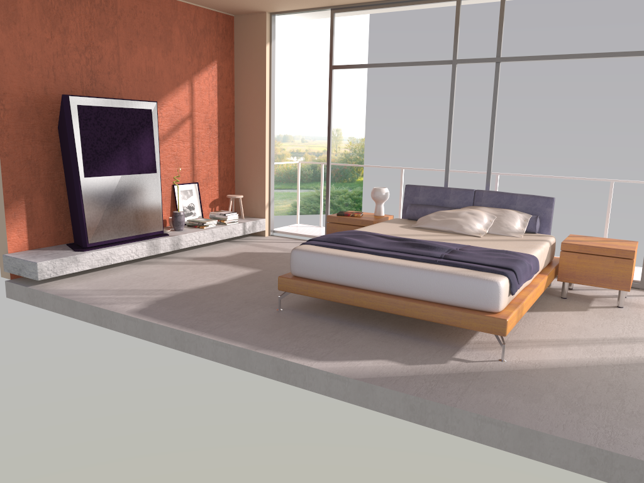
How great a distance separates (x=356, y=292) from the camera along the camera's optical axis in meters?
4.47

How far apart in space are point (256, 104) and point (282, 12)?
1282mm

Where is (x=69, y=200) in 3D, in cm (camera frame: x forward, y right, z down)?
(591, -267, -44)

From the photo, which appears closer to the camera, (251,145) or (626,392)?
(626,392)

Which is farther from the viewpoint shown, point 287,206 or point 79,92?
point 287,206

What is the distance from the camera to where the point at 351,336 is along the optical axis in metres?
4.33

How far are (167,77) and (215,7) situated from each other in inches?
49.2

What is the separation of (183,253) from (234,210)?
1668 mm

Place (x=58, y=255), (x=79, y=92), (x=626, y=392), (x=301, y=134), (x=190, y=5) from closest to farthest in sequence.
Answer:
(x=626, y=392), (x=58, y=255), (x=79, y=92), (x=190, y=5), (x=301, y=134)

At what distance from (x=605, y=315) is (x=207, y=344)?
138 inches

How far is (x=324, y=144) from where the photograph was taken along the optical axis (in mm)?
25988

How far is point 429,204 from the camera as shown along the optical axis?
6.51 metres

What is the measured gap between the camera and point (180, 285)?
221 inches

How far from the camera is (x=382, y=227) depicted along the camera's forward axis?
19.4ft

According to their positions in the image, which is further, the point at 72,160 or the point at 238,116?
the point at 238,116

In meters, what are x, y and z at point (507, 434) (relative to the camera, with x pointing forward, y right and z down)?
(3.10, 1.03, 1.07)

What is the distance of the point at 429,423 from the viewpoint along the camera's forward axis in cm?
334

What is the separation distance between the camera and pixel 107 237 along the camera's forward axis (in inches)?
237

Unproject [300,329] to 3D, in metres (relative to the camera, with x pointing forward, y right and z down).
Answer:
(4.46, -0.17, 0.70)

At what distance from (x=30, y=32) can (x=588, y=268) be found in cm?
590

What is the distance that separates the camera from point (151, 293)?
532 centimetres

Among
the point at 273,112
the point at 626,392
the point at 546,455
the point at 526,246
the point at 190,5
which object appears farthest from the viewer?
the point at 273,112

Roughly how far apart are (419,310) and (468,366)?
57cm
